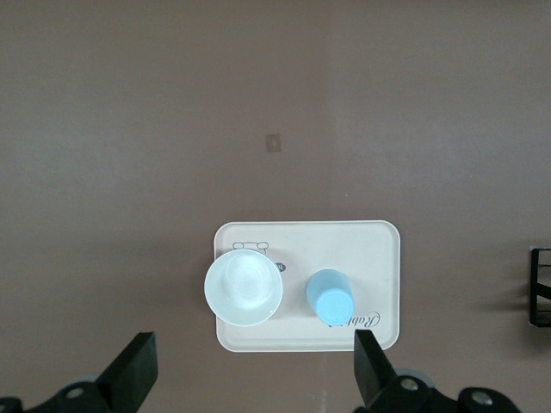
(1) How far is pixel x=365, y=160 to the tray at x=267, y=336, in millimetres?
Solution: Roughly 339 mm.
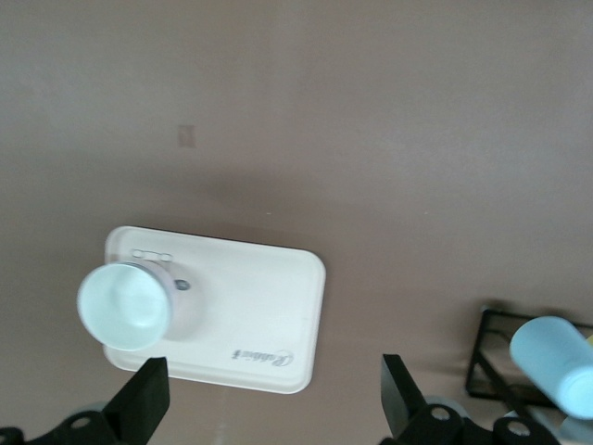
(2) How far is the white bowl at x=124, y=307 to pixel x=533, y=125, in millimetres?
Solution: Roughly 595 mm.
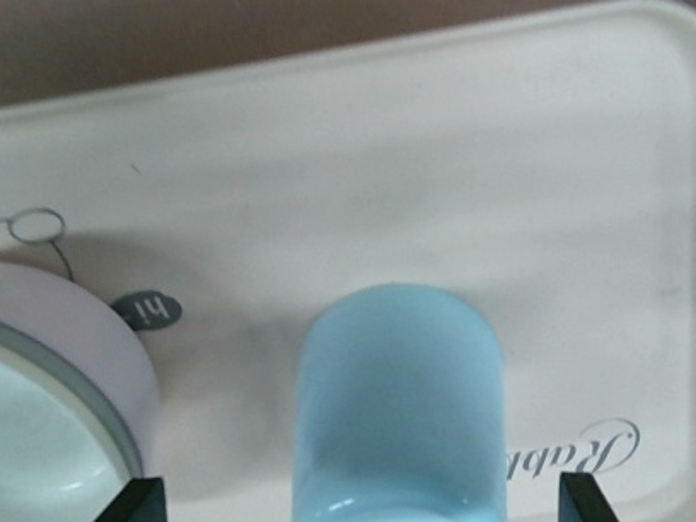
(3) How far is the tray at x=574, y=197 to the white bowl at x=2, y=391, in millimetres?
Solution: Roughly 204 mm.
